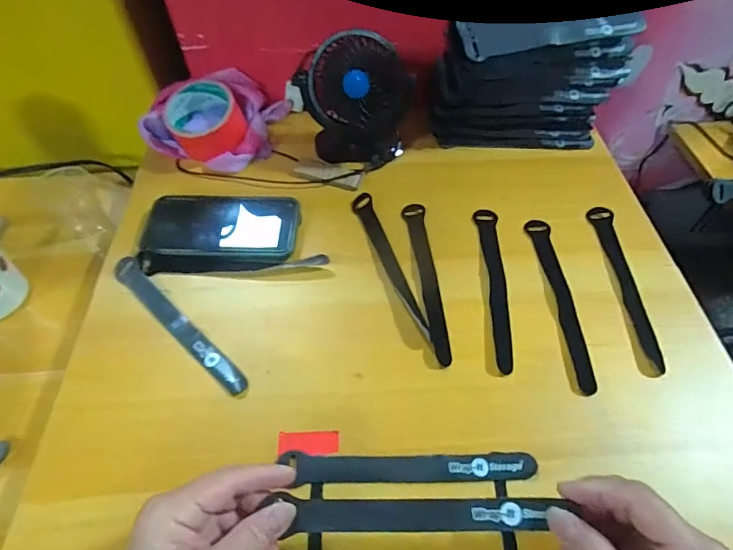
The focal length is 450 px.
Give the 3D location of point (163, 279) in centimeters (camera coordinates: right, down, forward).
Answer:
(-20.6, 0.5, 45.3)

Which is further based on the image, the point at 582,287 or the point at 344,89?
the point at 344,89

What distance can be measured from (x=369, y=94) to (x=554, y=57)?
0.703 feet

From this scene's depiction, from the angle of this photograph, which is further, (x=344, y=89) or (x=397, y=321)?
(x=344, y=89)

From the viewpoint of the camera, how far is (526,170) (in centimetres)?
54.9

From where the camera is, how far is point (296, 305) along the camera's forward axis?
441 millimetres

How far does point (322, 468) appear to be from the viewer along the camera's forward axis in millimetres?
346

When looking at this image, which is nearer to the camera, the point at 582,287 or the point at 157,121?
the point at 582,287

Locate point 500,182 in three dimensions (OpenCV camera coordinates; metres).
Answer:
(0.160, -0.111, 0.534)

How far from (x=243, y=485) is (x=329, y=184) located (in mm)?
356

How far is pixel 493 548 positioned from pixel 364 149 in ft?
1.45

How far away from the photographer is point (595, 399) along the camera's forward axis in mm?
380

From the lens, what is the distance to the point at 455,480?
0.34 meters

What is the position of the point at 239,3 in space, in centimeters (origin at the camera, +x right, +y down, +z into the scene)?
(-16.8, -36.0, 59.2)

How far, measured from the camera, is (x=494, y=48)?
1.618 feet

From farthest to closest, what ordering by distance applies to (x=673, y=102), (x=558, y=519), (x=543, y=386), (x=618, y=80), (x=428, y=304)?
(x=673, y=102) > (x=618, y=80) > (x=428, y=304) > (x=543, y=386) > (x=558, y=519)

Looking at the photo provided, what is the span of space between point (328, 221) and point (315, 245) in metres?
0.04

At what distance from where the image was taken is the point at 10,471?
39.5cm

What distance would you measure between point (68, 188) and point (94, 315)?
0.21 meters

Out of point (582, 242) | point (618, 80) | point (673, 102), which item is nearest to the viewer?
point (582, 242)

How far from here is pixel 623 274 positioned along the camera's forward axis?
0.46 metres

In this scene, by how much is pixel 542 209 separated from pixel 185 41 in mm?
495

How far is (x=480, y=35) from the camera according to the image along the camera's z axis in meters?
0.50
